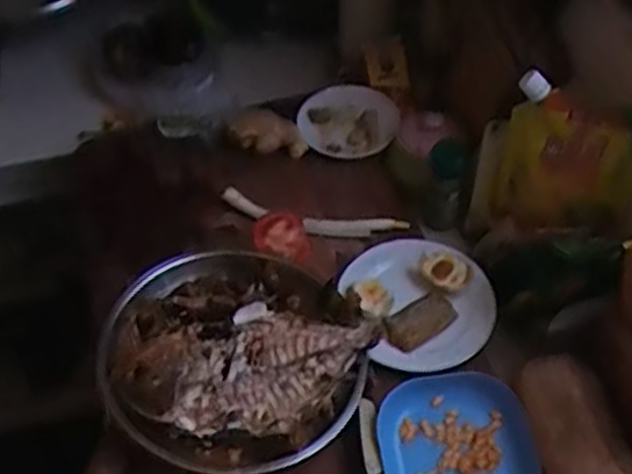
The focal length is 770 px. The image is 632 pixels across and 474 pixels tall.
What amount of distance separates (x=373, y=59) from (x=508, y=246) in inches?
11.60

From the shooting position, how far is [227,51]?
0.972 m

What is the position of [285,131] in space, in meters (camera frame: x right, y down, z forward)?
(-0.035, -0.121, 0.881)

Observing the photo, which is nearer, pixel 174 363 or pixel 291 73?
pixel 174 363

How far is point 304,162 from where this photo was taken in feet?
2.911

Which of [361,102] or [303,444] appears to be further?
[361,102]

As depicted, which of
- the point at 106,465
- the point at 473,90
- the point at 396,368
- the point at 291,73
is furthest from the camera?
the point at 291,73

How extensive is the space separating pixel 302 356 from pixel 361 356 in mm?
53

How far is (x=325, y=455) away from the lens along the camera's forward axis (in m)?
0.642

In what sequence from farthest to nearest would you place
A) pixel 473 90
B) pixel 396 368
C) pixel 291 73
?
pixel 291 73, pixel 473 90, pixel 396 368

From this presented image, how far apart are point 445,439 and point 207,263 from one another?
0.279 meters

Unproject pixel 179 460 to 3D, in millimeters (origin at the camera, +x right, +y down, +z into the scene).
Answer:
(-111, 182, 626)

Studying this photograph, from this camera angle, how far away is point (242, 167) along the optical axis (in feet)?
2.908

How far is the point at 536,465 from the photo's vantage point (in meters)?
0.642

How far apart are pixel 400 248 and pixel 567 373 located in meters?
0.215

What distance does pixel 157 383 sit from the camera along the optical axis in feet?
2.109

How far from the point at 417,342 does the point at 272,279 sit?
15.1 cm

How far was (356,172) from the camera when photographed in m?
0.851

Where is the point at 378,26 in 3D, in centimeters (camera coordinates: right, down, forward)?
(7.9, -26.9, 97.9)

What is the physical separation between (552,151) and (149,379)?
41.0 centimetres

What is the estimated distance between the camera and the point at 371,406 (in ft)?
2.206

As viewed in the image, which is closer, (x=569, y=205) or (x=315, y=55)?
(x=569, y=205)

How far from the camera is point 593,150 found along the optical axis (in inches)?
26.71
